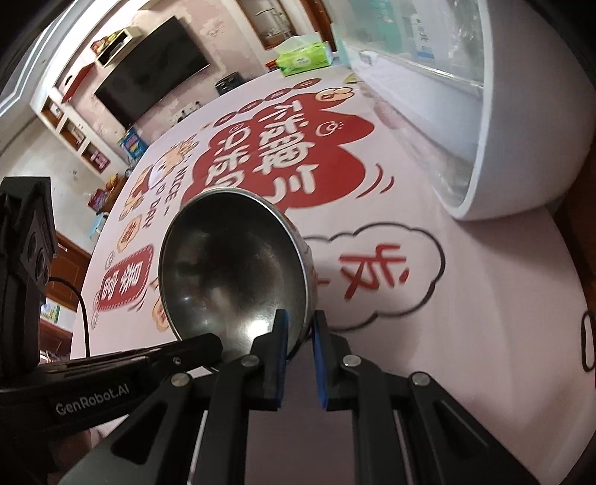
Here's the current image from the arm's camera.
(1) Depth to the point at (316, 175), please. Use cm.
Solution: 22.4 cm
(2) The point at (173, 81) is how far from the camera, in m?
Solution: 1.266 m
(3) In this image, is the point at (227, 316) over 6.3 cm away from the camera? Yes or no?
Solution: Yes
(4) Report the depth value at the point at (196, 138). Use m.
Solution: 0.449 m
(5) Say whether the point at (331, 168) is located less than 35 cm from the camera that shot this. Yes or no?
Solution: Yes
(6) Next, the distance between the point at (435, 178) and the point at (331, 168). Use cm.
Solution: 10.7 cm
